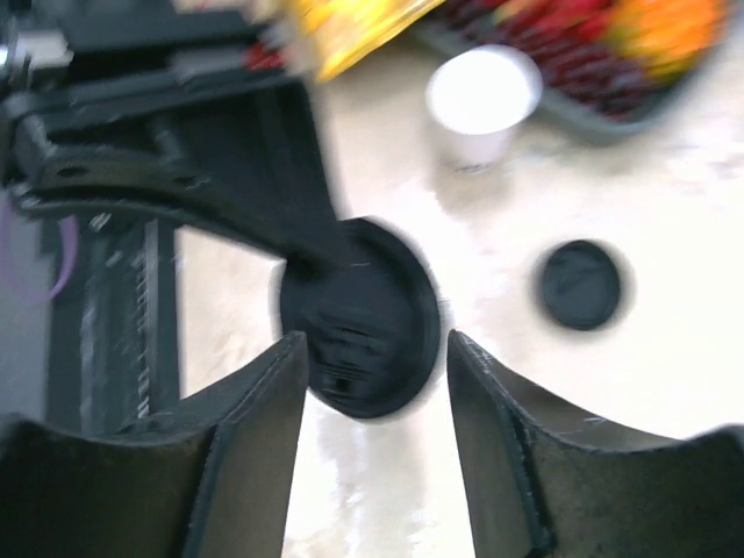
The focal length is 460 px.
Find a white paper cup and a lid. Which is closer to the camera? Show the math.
White paper cup: pixel (484, 92), depth ≈ 42.2 cm
Lid: pixel (579, 291), depth ≈ 46.8 cm
Compare the depths: 42.2 < 46.8
Answer: white paper cup
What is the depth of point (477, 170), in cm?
50.3
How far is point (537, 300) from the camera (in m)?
0.478
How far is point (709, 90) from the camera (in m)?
0.523
